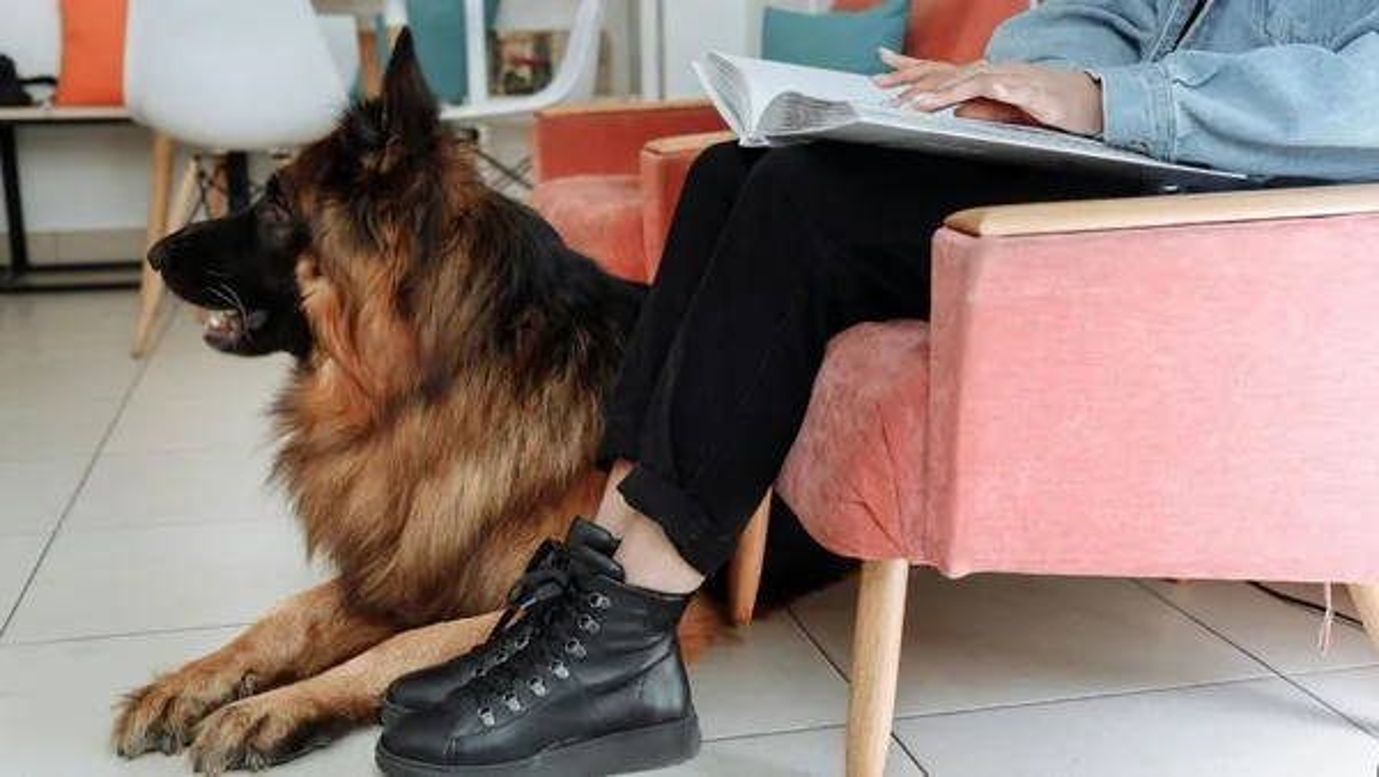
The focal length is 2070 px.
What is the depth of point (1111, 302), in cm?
167.1
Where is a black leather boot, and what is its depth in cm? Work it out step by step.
Pixel: (504, 633)
Opposite edges: (384, 727), (605, 532)
Span in the image = sqrt((605 - 384)^2 + (727 - 532)^2) = 295 px
True span: about 26.9 cm
Distance = focal length * true span / span in the image = 2070 * 26.9 / 295 = 188.8 cm
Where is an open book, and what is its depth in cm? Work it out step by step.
Pixel: (902, 127)
Opposite edges: (704, 86), (1242, 178)
Span in the image = sqrt((1242 - 704)^2 + (178 - 86)^2) = 546 px
True span: about 45.7 cm
Distance = focal length * true span / span in the image = 2070 * 45.7 / 546 = 173.3 cm
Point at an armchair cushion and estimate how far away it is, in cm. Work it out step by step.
Pixel: (865, 442)
Opposite edges: (844, 555), (886, 325)
Span in the image = sqrt((886 - 844)^2 + (555 - 325)^2) = 234 px
True span: about 19.8 cm
Distance = focal length * true span / span in the image = 2070 * 19.8 / 234 = 175.2 cm
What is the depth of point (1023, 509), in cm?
171.9
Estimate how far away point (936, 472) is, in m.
1.724
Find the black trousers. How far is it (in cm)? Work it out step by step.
Pixel: (780, 313)
Opposite edges: (623, 493), (922, 157)
Span in the image = sqrt((922 - 623)^2 + (493 - 157)^2) = 450 px
True span: about 38.8 cm
Distance = focal length * true span / span in the image = 2070 * 38.8 / 450 = 178.5 cm
